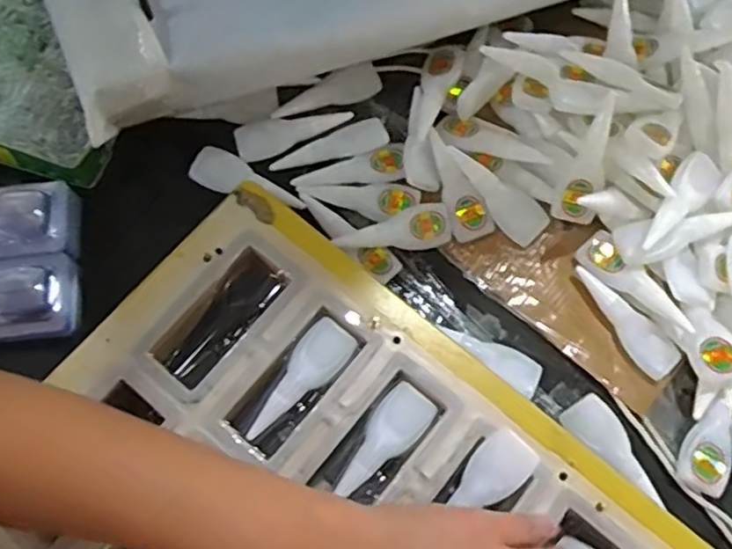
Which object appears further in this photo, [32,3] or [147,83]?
[32,3]

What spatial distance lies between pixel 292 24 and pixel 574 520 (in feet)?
1.153

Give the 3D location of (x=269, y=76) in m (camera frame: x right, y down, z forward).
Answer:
(-0.067, -0.136, 0.457)

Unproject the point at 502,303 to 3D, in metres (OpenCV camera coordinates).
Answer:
(0.094, 0.020, 0.465)

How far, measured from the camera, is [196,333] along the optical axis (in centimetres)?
41.4

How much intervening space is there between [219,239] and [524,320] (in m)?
0.213

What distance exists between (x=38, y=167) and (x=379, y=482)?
1.039ft

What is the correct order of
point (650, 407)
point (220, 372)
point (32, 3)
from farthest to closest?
point (32, 3) > point (650, 407) > point (220, 372)

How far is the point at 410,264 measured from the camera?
0.466 meters

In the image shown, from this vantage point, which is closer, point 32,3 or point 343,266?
point 343,266

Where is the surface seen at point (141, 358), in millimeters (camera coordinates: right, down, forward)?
(-137, 51, 398)

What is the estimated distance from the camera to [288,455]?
38.8 centimetres

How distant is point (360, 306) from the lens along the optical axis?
0.419 m

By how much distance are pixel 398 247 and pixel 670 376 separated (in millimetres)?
198

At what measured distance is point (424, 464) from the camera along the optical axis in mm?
392

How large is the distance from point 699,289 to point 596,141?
0.118m

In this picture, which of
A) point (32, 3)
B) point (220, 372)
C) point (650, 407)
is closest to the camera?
point (220, 372)

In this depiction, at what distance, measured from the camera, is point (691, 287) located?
449 millimetres

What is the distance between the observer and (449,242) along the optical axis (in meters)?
0.470

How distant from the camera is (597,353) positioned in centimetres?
45.3

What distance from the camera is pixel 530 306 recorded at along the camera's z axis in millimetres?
464

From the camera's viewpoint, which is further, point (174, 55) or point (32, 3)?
point (32, 3)

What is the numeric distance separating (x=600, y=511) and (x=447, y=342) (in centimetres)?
12.9
